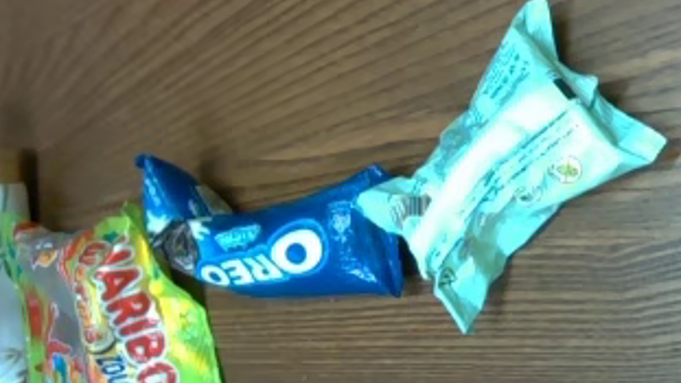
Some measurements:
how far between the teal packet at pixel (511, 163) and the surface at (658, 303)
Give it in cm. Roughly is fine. 8
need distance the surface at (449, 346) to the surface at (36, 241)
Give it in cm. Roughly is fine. 30
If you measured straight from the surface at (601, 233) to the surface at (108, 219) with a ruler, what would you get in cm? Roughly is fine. 31
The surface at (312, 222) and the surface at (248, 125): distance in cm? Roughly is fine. 10
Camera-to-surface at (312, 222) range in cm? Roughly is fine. 34
